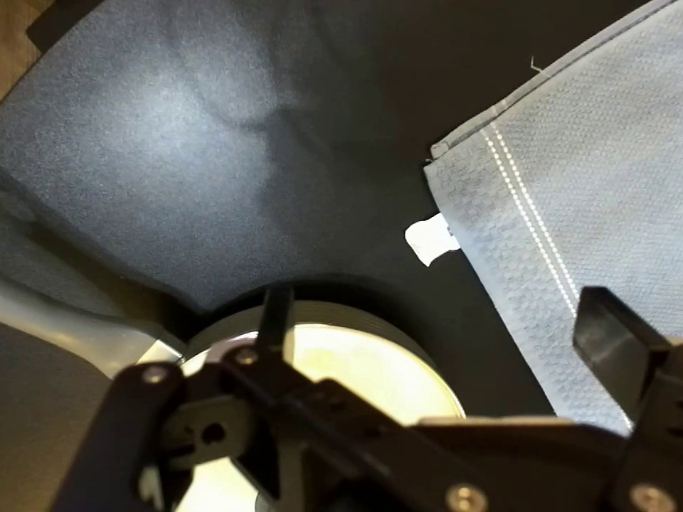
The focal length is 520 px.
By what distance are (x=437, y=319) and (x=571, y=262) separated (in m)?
0.120

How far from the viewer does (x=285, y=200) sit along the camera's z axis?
0.398m

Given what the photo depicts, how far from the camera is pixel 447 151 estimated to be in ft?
1.302

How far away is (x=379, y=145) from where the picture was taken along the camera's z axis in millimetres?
392

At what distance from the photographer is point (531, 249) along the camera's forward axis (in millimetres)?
428

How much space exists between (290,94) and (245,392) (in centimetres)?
30.6

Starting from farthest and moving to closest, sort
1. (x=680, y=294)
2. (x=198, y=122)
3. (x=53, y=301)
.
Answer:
(x=680, y=294) > (x=198, y=122) > (x=53, y=301)

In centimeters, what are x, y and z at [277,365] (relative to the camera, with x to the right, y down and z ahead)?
(-1.4, 2.4, 11.3)

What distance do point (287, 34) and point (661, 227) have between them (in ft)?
1.108

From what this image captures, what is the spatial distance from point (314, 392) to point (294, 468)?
1.5cm

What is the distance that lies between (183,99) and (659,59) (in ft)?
1.149

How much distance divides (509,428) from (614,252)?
39.5 cm

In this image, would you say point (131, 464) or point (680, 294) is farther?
point (680, 294)

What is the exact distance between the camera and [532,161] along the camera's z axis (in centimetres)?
40.5

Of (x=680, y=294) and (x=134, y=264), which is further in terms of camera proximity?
(x=680, y=294)

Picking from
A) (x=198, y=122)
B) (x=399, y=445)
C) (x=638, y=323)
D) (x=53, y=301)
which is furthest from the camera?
(x=198, y=122)

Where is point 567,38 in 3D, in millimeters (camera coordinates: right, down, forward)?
(165, -159, 382)

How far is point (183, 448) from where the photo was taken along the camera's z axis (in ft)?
0.367

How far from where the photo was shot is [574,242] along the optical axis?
1.410 feet

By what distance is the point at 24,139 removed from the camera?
0.366 meters

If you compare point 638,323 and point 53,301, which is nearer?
point 638,323

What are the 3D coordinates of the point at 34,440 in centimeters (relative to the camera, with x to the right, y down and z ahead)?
(-26.1, 15.7, 44.3)

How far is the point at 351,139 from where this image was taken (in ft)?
1.275
